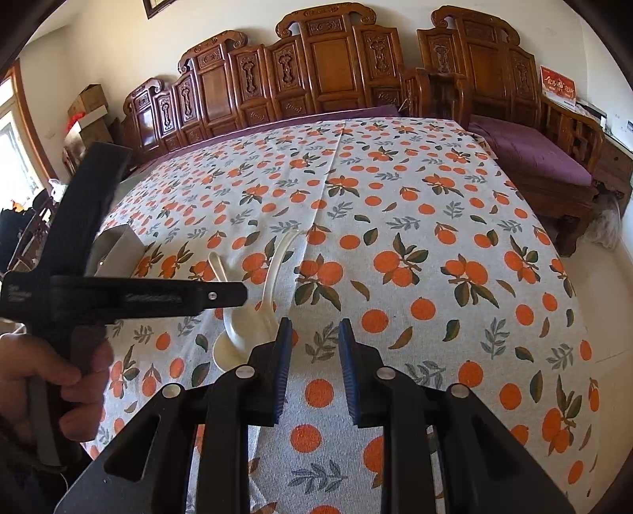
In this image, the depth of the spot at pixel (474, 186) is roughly 279 millimetres.
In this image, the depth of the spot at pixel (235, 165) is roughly 472 millimetres.
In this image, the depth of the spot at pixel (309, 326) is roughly 195 millimetres.
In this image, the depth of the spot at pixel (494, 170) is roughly 301 millimetres.
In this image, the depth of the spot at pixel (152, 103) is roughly 1179 millimetres.
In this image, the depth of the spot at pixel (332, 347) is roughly 179 millimetres.
